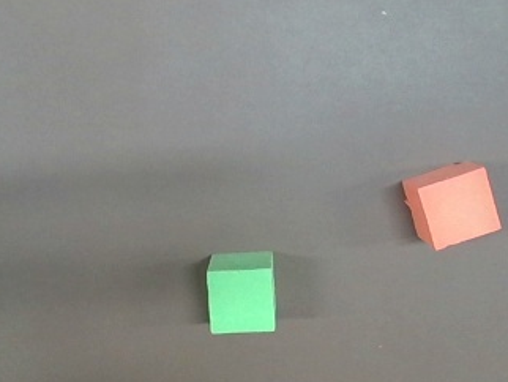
Which way, left or right, should the green cube at (x=239, y=278) be dragged across the image to reach the orange block at (x=450, y=199)?
Answer: right
Which way does the green cube at (x=239, y=278) have to go in the picture to reach the orange block at (x=450, y=199)? Up or down?
Answer: up
In this gripper camera view, is the green cube at (x=239, y=278) too wide to fit between fingers that open to 0.03 m? True or false?
Answer: true
